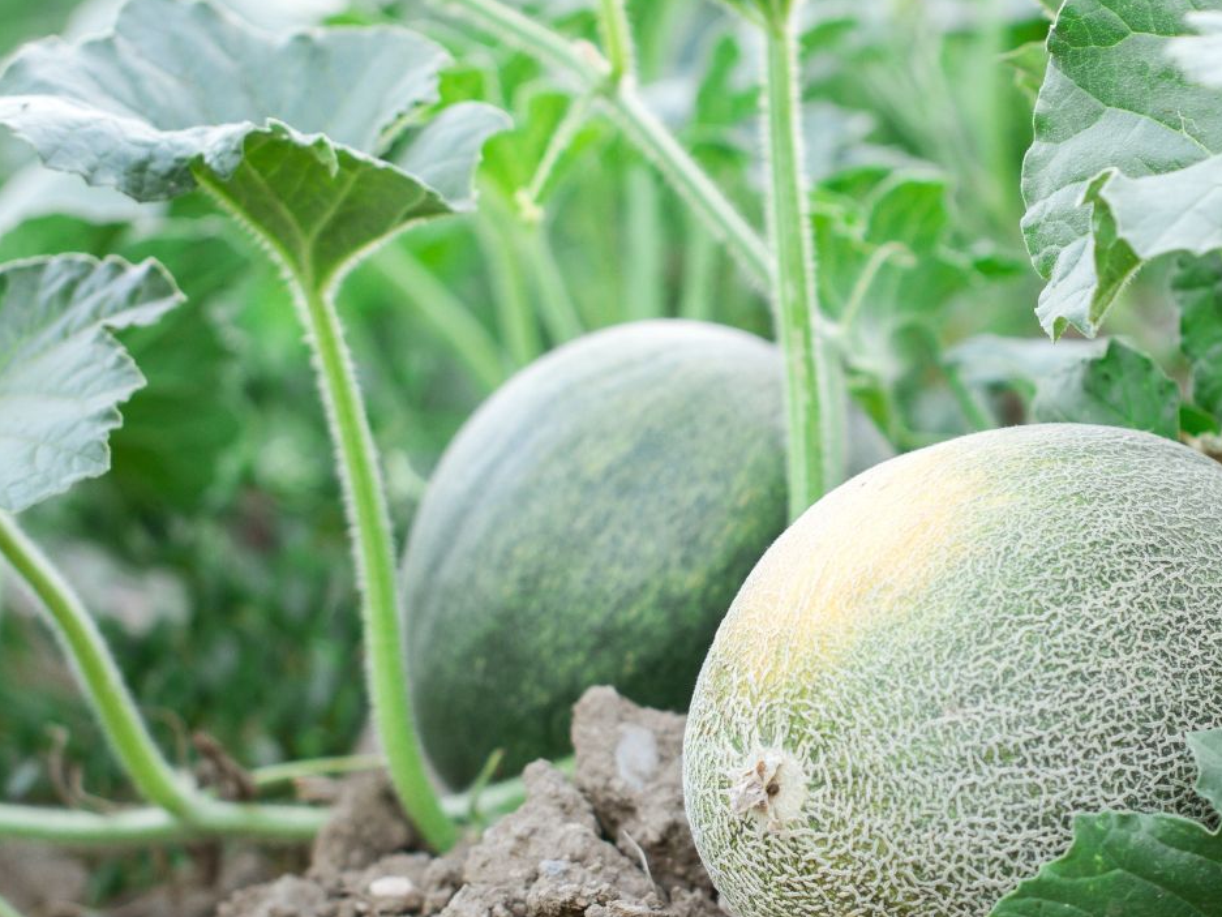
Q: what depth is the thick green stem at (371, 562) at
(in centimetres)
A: 68.1 cm.
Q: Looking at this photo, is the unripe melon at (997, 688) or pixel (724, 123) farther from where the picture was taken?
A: Pixel (724, 123).
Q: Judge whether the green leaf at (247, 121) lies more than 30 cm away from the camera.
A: Yes.
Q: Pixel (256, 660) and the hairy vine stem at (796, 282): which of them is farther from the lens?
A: Pixel (256, 660).
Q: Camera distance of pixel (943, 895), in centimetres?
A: 55.1 cm.
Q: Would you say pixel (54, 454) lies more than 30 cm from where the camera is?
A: Yes.
